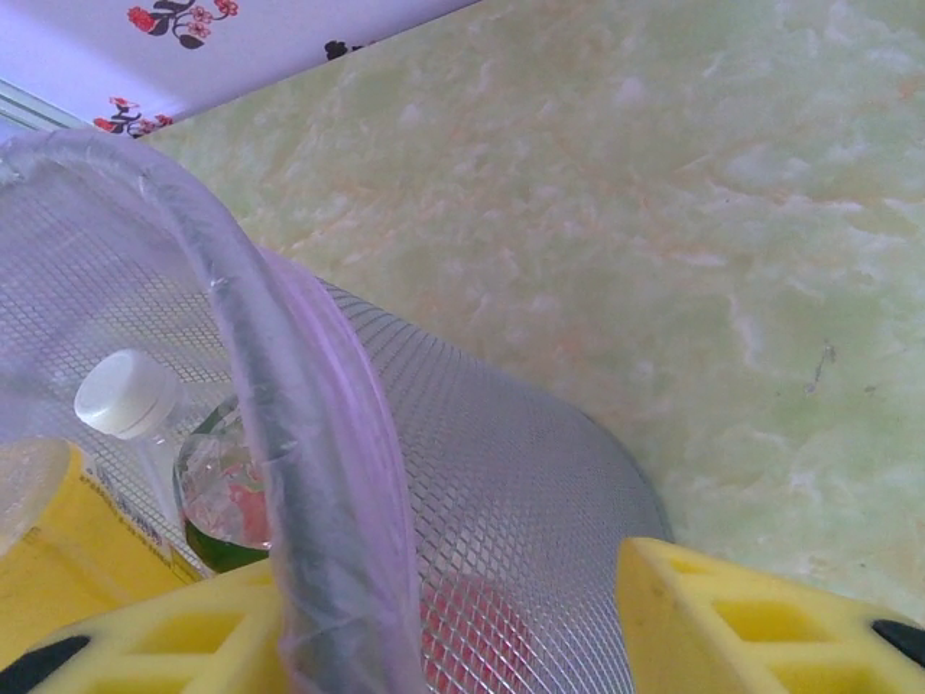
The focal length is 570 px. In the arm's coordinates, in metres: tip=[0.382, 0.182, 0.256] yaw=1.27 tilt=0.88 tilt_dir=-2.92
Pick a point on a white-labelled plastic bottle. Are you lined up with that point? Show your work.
White-labelled plastic bottle: at (133, 398)
Spot straight below the gripper: (720, 527)
Error right in the image ≈ -0.160 m
Error up in the image ≈ 0.053 m
Image right, in the arm's axes = (cos(yaw), sin(yaw)) = (cos(1.27), sin(1.27)) = (0.296, 0.955)
Image up, in the arm's axes = (-sin(yaw), cos(yaw)) = (-0.955, 0.296)
Move = error right * image right + error up * image up = -0.160 * (0.296, 0.955) + 0.053 * (-0.955, 0.296) = (-0.098, -0.137) m
New position = tip + move = (0.382, 0.182) + (-0.098, -0.137) = (0.284, 0.045) m
Length of the move = sqrt((-0.098)^2 + (-0.137)^2) = 0.168 m
Lined up (within 0.02 m)? 0.168 >= 0.02, so no
